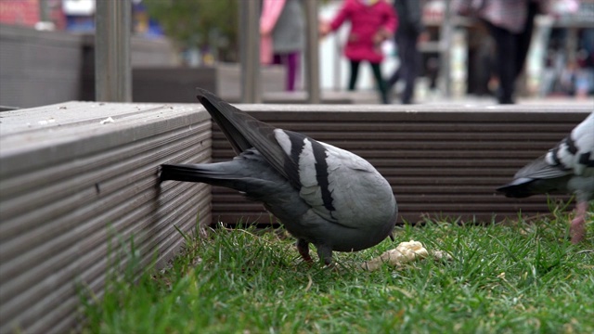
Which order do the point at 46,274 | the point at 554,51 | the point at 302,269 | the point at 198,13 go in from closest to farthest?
the point at 46,274
the point at 302,269
the point at 198,13
the point at 554,51

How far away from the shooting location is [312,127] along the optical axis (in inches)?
194

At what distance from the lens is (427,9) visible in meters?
29.9

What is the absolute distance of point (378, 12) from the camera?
39.1ft

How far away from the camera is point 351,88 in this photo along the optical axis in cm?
1285

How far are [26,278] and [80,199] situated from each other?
39cm

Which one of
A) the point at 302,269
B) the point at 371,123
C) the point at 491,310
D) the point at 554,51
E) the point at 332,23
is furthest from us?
the point at 554,51

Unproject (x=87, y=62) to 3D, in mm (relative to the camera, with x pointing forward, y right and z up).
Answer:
(8758, -1874, 935)

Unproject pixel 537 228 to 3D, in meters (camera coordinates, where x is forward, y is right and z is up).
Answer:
(4.54, 1.12, -0.29)

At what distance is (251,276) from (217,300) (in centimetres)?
50

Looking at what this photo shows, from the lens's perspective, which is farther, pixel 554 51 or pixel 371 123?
pixel 554 51

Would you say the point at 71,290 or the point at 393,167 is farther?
the point at 393,167

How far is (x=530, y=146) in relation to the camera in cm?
504

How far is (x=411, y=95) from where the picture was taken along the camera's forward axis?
1162 centimetres

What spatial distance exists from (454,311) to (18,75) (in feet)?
16.3

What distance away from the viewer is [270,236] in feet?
14.9

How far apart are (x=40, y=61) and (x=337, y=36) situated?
1080 centimetres

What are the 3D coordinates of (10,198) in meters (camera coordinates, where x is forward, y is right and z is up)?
(2.25, -0.66, -0.07)

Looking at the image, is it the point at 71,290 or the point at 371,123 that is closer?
the point at 71,290

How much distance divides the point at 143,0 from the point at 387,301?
21.7 meters

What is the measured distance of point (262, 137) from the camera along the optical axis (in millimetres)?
3574

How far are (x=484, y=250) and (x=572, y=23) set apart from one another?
29.2m

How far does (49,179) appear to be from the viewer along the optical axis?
244 cm
